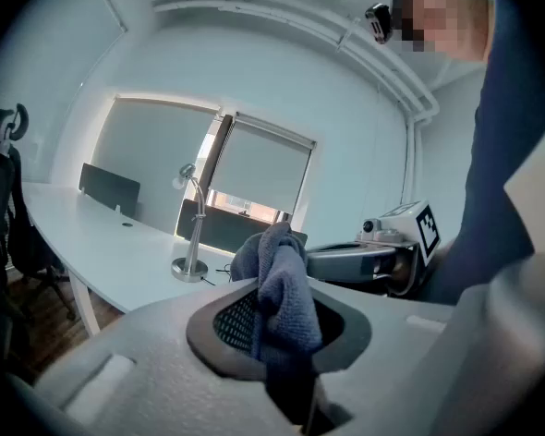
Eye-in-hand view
What distance separates the spot at pixel (294, 217) from the spot at pixel (279, 172)?
A: 57.4 cm
B: 38.8 cm
B
The lamp @ (193, 248) and the spot at pixel (279, 172): which of them is farther from the lens?
A: the spot at pixel (279, 172)
B: the lamp @ (193, 248)
A
nearer the camera? the spot at pixel (372, 201) or the spot at pixel (311, 260)
A: the spot at pixel (311, 260)
B: the spot at pixel (372, 201)
A
How far into the scene is the spot at pixel (317, 129), counting from the camera?
A: 196.8 cm
B: 92.7 cm
C: 43.7 cm
B
I'd like the distance from the camera to the spot at pixel (349, 155).
A: 98.9 cm
B: 141.2 cm
A
